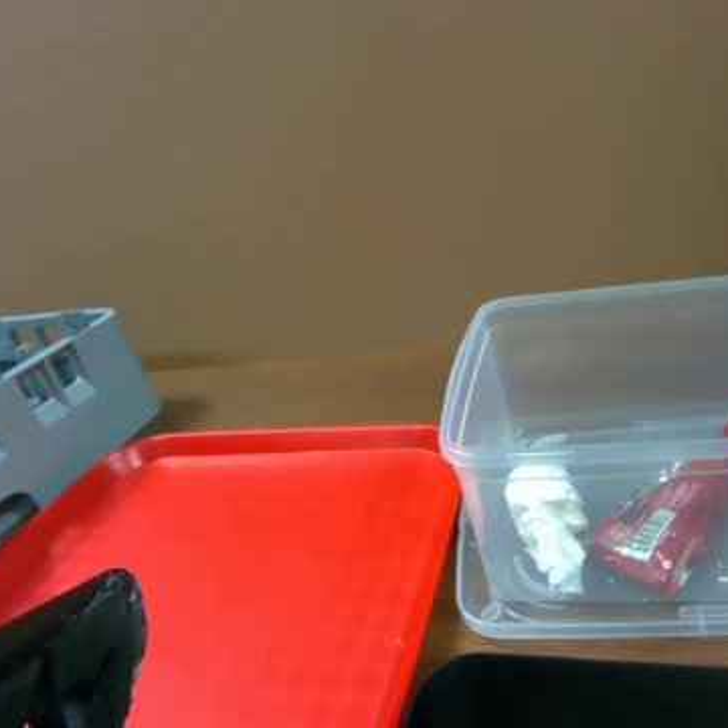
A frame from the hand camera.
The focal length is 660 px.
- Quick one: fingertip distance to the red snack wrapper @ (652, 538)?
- About 21.4 centimeters
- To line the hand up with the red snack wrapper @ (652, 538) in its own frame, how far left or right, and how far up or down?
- Right by 8.3 centimeters, down by 11.8 centimeters
